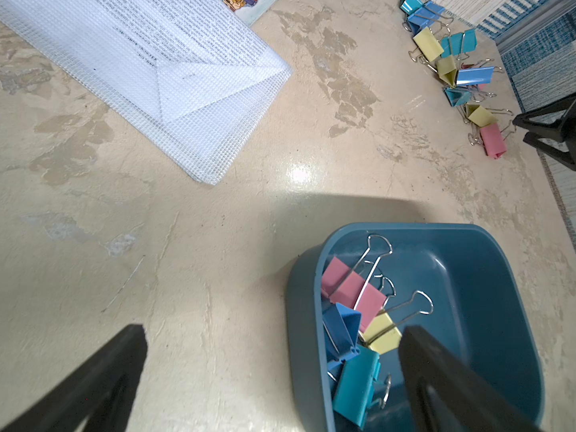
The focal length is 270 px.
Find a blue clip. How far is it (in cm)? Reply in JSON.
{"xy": [340, 318], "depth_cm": 20.6}
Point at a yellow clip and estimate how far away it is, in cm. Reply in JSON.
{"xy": [430, 47], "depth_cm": 46.1}
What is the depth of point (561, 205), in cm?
54.2
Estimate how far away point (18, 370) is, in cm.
15.0
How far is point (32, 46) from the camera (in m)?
0.202
